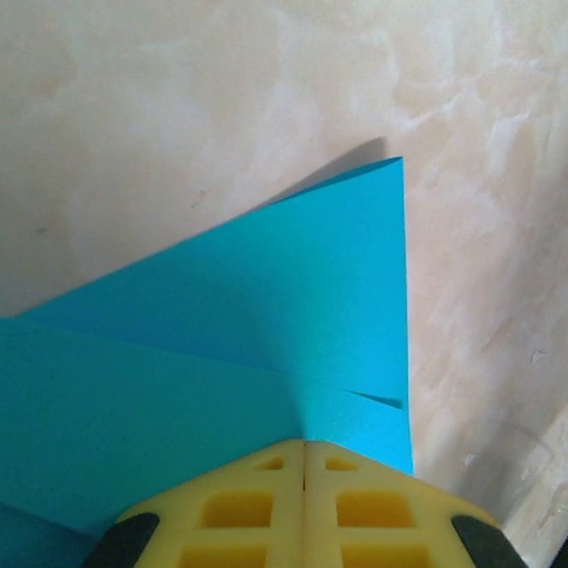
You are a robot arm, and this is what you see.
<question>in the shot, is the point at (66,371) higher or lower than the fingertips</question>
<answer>higher</answer>
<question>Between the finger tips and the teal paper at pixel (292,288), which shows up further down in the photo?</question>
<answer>the finger tips</answer>
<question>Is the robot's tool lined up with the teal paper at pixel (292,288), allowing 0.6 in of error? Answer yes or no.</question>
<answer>no</answer>
